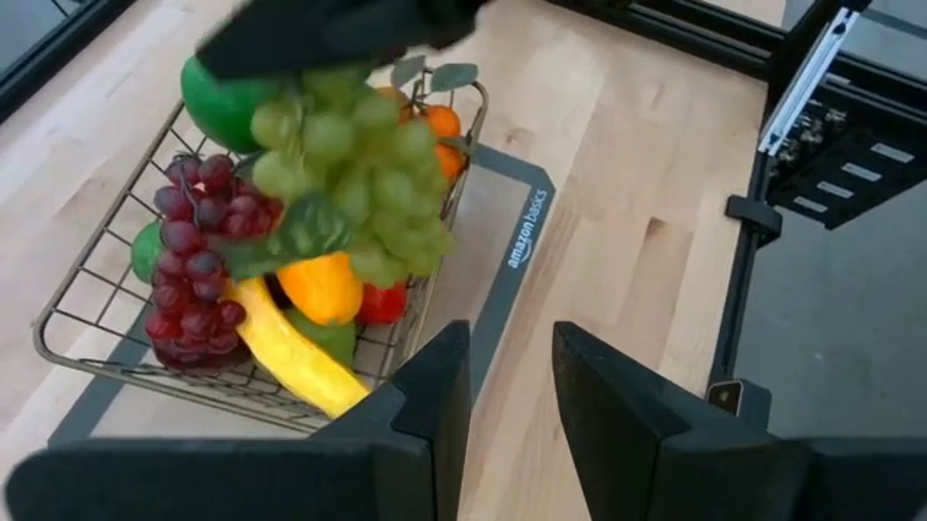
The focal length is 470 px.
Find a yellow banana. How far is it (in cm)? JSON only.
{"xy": [316, 378], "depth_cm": 29.7}
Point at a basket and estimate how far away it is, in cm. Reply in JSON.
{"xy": [242, 391], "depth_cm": 38.0}
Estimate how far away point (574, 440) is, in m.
0.09
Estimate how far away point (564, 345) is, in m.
0.10
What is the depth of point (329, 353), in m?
0.33
